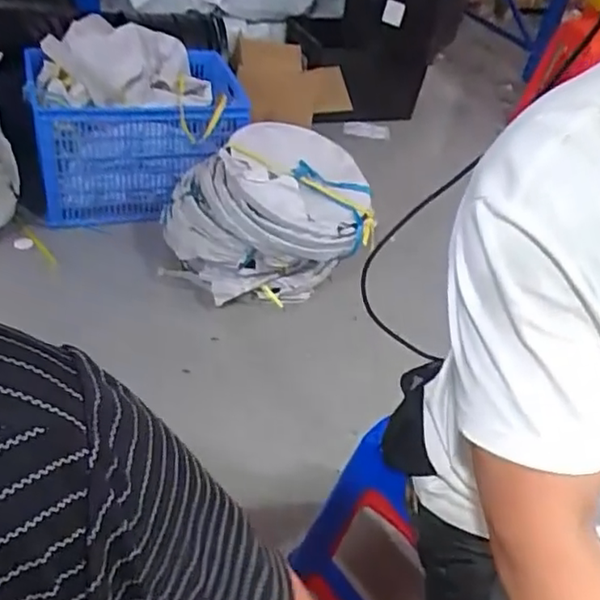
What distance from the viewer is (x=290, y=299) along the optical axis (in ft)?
5.943

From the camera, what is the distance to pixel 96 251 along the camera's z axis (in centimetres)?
181.1

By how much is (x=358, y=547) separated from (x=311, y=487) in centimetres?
22.3

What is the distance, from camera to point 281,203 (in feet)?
5.466

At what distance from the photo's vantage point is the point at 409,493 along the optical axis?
79.2 cm

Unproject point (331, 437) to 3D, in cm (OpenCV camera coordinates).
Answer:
(7.5, 33.4, 152.6)

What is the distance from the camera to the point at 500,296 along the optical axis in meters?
0.451

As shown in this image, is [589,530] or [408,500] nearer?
[589,530]

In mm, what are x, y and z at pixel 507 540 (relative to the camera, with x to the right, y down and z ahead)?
(148, 172, 449)

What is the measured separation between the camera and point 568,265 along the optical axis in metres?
0.433

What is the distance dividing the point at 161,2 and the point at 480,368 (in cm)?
262.6

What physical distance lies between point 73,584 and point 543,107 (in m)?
0.438

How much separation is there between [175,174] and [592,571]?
1.696 meters

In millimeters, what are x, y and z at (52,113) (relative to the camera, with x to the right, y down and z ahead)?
(-706, -531, 1794)

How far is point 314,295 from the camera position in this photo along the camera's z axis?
185.8cm

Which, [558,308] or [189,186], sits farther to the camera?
[189,186]

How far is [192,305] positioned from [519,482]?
1.374 metres

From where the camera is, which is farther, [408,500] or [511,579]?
[408,500]

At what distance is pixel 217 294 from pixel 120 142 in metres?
0.575

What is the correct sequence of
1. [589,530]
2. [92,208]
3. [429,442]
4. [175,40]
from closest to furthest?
[589,530], [429,442], [92,208], [175,40]

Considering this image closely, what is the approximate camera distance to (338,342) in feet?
5.752

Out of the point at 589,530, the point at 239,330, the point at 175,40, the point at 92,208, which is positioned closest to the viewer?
the point at 589,530

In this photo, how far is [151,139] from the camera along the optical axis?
1.902 metres
